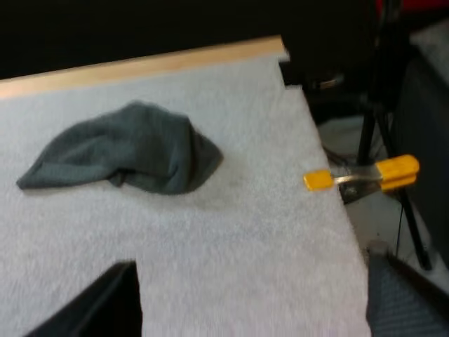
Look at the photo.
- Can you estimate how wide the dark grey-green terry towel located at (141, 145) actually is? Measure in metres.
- 0.100 m
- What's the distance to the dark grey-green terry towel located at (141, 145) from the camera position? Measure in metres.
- 0.514 m
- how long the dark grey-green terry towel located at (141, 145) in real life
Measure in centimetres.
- 22.5 cm
